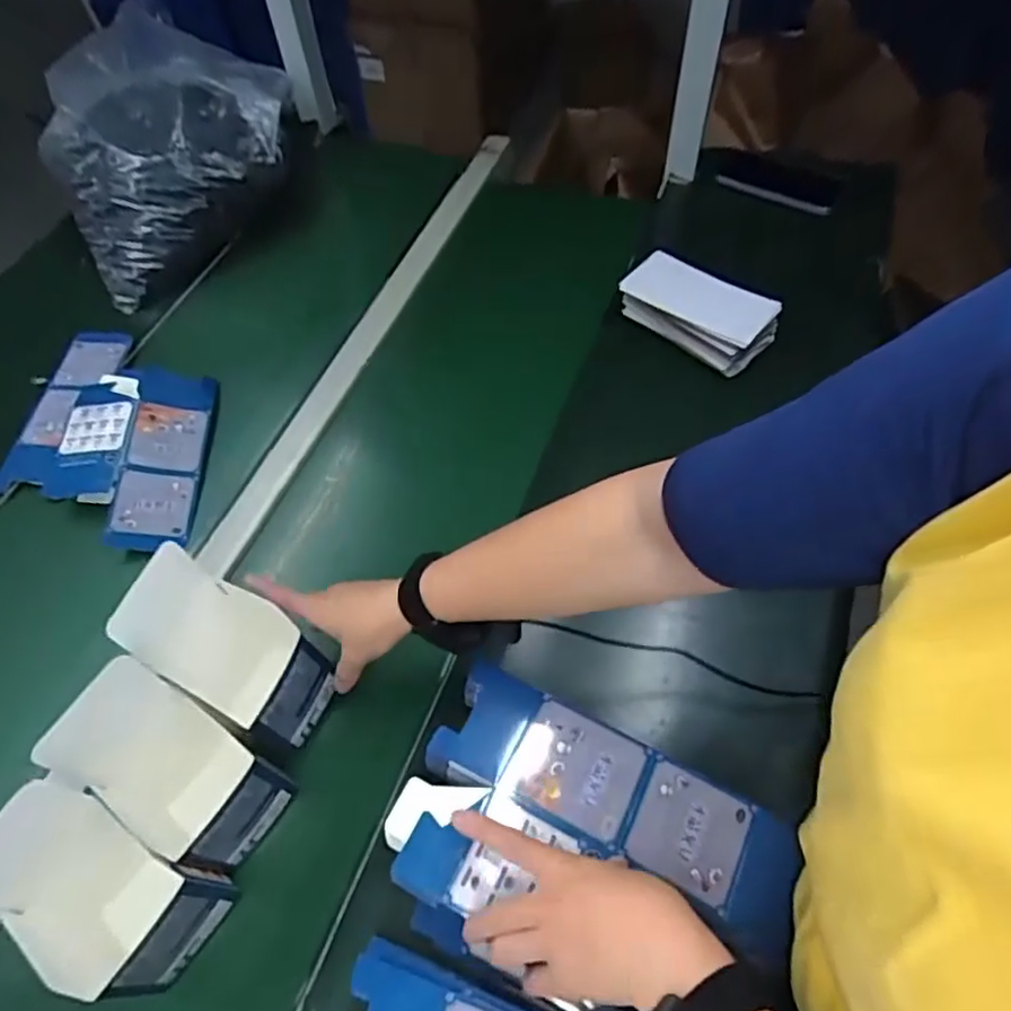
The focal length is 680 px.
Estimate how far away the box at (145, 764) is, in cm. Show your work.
Edge pixels: (71, 701), (259, 842)
Real size: about 17.3 cm
Size in the image = sqrt((259 - 71)^2 + (842 - 701)^2) = 235 px
Distance from the camera = focal length * real size / size in the image = 680 * 17.3 / 235 = 50.1 cm
